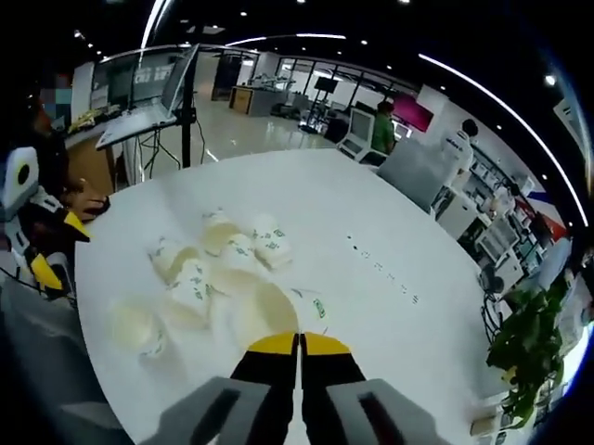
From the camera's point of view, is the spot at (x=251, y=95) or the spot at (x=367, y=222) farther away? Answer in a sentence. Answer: In this photo, of the spot at (x=367, y=222) and the spot at (x=251, y=95), the more distant one is the spot at (x=251, y=95).
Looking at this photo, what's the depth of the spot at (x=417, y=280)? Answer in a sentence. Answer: The estimated depth of the spot at (x=417, y=280) from the camera is 44.8 cm.
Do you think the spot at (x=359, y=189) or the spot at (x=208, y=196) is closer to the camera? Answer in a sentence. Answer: In the depth comparison of the spot at (x=359, y=189) and the spot at (x=208, y=196), the closer one is the spot at (x=208, y=196).
